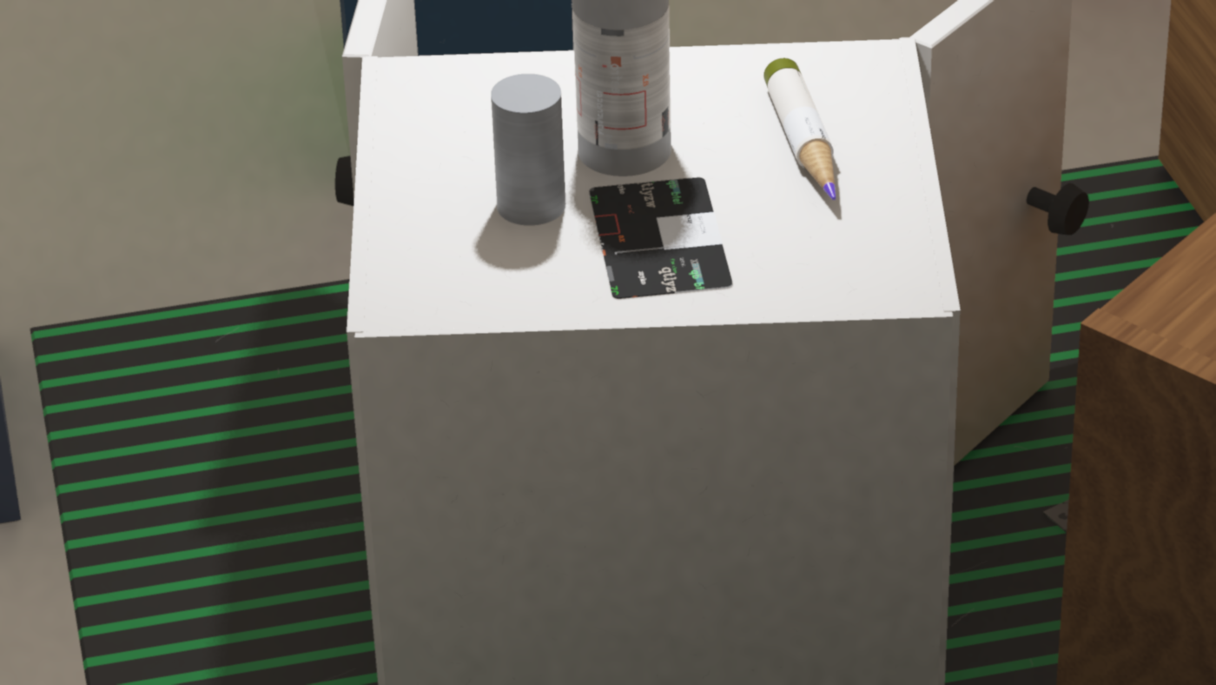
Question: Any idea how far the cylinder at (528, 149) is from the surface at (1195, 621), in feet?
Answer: Approximately 1.2 feet.

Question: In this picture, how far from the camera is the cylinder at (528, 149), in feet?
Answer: Approximately 5.2 feet.

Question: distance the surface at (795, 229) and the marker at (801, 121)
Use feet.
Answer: Approximately 0.2 feet.

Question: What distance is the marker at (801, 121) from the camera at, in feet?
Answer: Approximately 5.4 feet.

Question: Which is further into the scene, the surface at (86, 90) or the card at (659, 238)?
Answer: The surface at (86, 90).

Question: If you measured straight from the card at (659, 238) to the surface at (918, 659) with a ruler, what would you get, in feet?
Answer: Approximately 0.8 feet.

